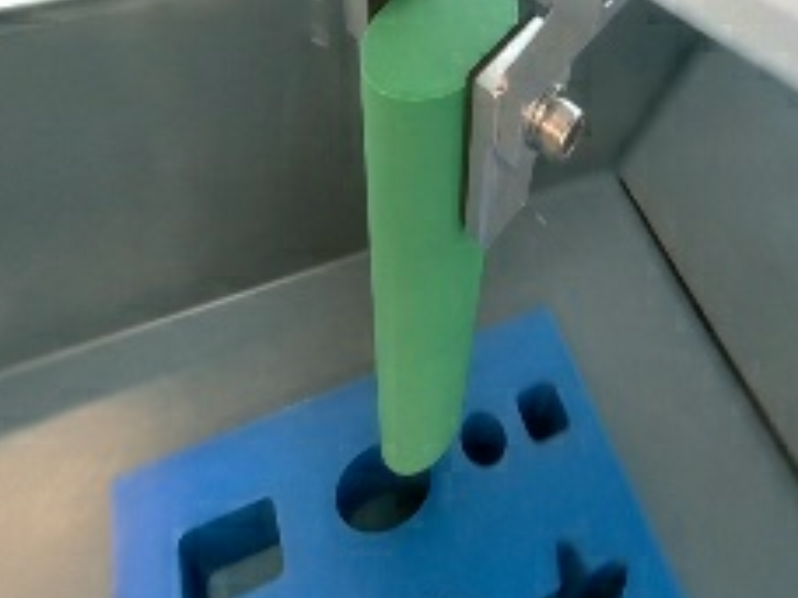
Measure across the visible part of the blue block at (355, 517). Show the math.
Actual size ≈ 23.6 cm
Edges: (117, 517), (642, 517)
Size in the image = 642 − 117 = 525 px
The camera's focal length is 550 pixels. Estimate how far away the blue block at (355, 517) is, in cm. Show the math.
Depth = focal length × actual size ÷ size in the image = 550 × 23.6 ÷ 525 = 24.7 cm
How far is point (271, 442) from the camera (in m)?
0.259
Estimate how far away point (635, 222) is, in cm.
40.0
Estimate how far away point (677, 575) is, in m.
0.286
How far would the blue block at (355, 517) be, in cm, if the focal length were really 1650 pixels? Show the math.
Depth = focal length × actual size ÷ size in the image = 1650 × 23.6 ÷ 525 = 74.2 cm
